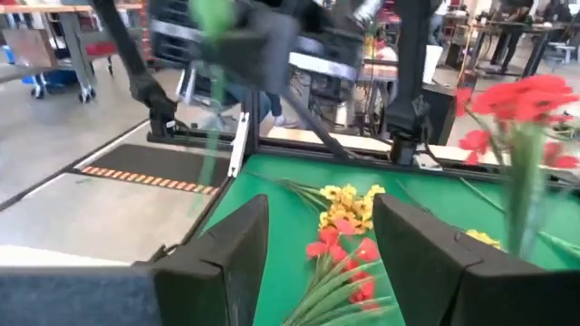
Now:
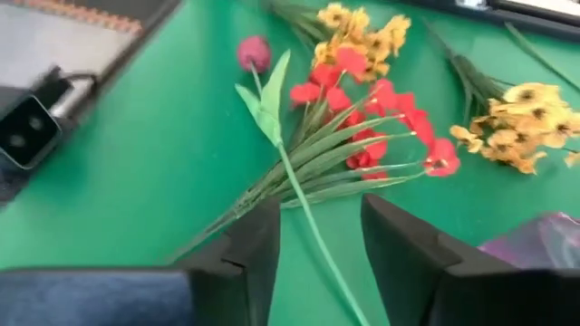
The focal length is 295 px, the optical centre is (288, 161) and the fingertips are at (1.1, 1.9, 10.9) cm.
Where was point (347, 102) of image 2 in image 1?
[344, 254]
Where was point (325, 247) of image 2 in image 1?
out of view
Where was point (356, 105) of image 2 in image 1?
[350, 256]
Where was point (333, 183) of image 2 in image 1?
[341, 314]
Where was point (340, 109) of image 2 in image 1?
[340, 259]
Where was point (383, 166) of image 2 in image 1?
[374, 299]
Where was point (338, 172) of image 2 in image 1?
[343, 306]
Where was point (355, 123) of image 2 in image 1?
[352, 268]
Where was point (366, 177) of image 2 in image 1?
[363, 309]
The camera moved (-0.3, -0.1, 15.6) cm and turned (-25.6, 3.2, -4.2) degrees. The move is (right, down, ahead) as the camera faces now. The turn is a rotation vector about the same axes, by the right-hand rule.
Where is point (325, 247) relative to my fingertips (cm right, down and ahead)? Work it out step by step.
In image 1: out of view, so can't triangulate
Estimated depth ~ 22.0 cm
Right of the camera = (x - centre x) * depth / focal length = (325 - 288) * 22.0 / 295 = 2.8 cm
Down from the camera = (y - centre y) * depth / focal length = (247 - 161) * 22.0 / 295 = 6.4 cm
From the fingertips = (right, down, depth) - fingertips = (2.8, 6.4, 22.0) - (1.1, 1.9, 10.9) = (1.7, 4.5, 11.1) cm
Between the fingers? no
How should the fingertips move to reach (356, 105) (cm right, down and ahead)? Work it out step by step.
In image 1: (350, 256)
Lens distortion: small
With the camera's turn undone = (350, 256) rotated by (25.6, -3.2, 4.2) degrees = (329, 124)
Parallax in x = 329 - 356 = -27 px
Pixels from centre = 329 - 288 = 41 px
Depth = (focal length * move right - pixels from centre * move ahead) / parallax = (295 * (-0.3) - 41 * 15.6) / (-27) = (-88.5 - 639.6) / (-27) = -728.1 / (-27) = 27.0 cm
Right of the camera = (x - centre x) * depth / focal length = (356 - 288) * 27.0 / 295 = 6.2 cm
Down from the camera = (y - centre y) * depth / focal length = (105 - 161) * 27.0 / 295 = -5.1 cm
From the fingertips = (right, down, depth) - fingertips = (6.2, -5.1, 27.0) - (1.1, 1.9, 10.9) = (5.1, -7.0, 16.1) cm
Between the fingers? no
